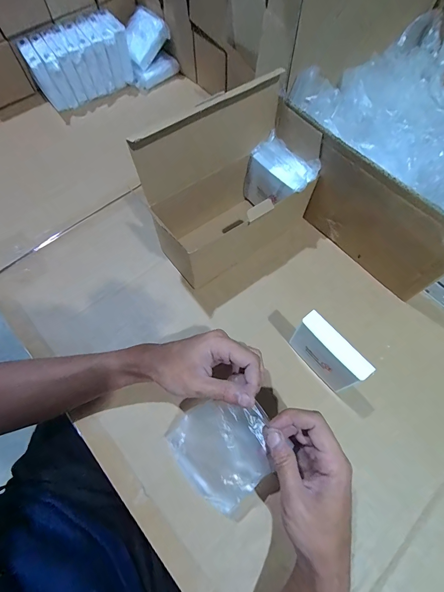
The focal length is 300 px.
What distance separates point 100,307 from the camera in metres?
0.43

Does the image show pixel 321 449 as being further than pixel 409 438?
No

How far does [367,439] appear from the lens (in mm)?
365

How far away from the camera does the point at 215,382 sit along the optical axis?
300mm

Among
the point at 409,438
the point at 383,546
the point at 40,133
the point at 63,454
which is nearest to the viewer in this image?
the point at 383,546

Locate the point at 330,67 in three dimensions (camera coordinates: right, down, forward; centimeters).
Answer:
(15.5, -32.7, 43.1)

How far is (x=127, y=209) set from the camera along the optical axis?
0.49 metres

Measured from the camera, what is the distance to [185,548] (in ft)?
1.02

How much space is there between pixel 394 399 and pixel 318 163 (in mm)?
318

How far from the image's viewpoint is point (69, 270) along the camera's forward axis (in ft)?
1.48

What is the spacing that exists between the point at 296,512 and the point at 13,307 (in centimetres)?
42.2

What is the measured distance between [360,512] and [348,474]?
0.385 feet

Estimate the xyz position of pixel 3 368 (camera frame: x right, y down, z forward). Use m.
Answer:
(-0.242, 0.081, 0.334)

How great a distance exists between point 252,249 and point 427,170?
23.5 centimetres

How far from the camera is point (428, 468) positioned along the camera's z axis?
346mm

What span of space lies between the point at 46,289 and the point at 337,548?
44.9cm

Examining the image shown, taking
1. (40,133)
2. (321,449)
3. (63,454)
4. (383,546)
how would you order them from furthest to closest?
(40,133)
(63,454)
(383,546)
(321,449)

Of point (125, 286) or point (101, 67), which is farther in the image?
point (101, 67)

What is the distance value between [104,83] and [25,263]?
16.61 inches

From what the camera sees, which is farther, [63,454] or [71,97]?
[71,97]

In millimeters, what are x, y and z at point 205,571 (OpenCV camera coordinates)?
(-17, 278, 304)

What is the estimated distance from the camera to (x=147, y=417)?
0.37 meters

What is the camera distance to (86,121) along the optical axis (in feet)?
2.01
